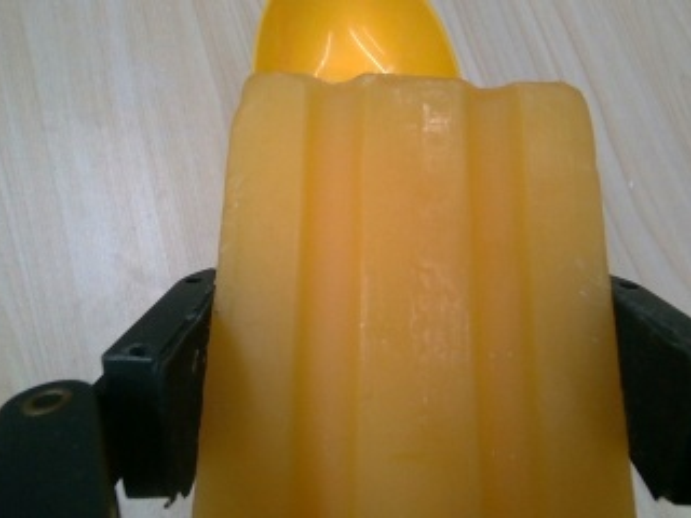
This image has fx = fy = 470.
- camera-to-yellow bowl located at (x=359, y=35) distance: 18.0 cm
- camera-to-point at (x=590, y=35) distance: 24.4 cm
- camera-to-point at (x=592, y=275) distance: 7.8 cm
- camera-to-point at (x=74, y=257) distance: 21.2 cm
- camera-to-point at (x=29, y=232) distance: 21.4 cm
